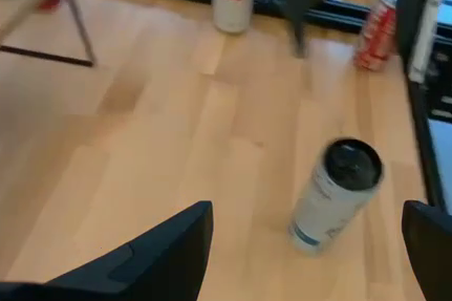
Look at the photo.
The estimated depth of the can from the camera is 11.3 inches.
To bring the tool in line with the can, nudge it right.
